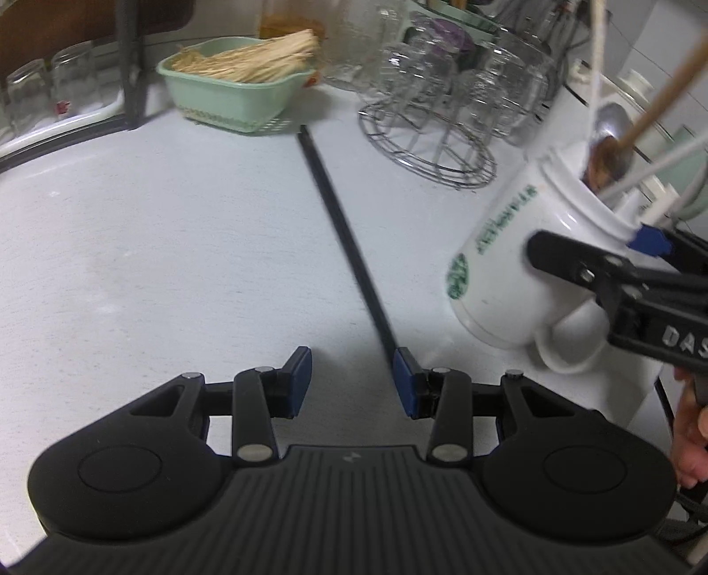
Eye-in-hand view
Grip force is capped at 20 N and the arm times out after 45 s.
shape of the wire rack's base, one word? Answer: round
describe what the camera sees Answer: A black two-finger gripper faces a white countertop with a long thin black stick, a green basket of thin sticks, glass mugs on a wire rack and a white mug full of utensils.
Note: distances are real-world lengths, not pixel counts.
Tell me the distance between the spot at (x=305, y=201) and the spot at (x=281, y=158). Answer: ~57 millimetres.
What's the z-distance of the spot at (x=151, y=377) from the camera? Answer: ~149 millimetres.
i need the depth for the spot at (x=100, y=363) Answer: ~142 millimetres.
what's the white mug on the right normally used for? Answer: drinking hot drinks
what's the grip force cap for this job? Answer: 20 N
